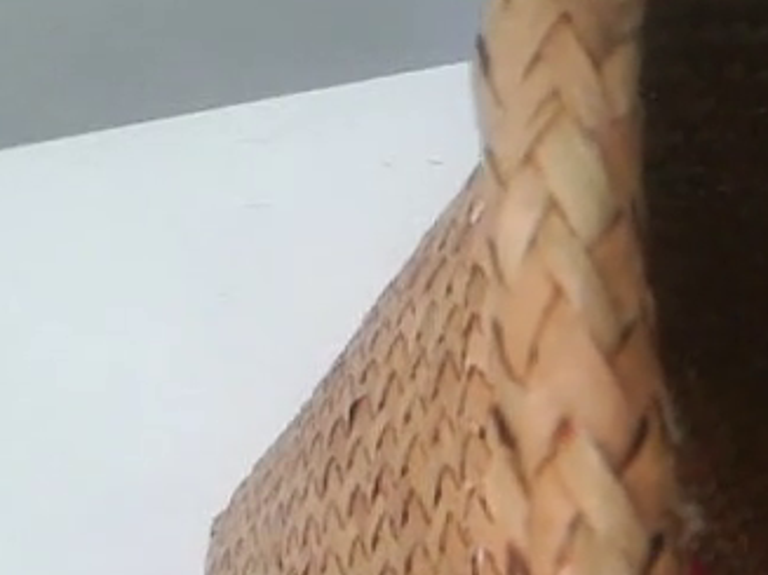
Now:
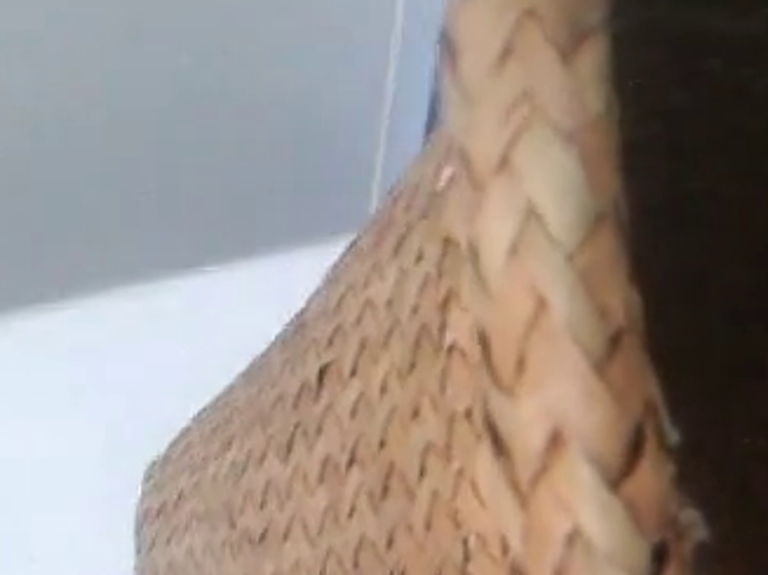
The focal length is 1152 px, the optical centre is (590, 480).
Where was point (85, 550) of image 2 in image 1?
[262, 420]
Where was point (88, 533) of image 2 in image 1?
[263, 402]
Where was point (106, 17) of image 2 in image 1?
out of view
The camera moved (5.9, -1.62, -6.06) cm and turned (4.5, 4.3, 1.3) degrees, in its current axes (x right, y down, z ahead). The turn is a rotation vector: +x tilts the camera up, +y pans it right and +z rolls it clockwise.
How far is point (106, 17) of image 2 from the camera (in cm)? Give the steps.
In image 1: out of view, so can't triangulate
Depth by eye ≈ 88.7 cm
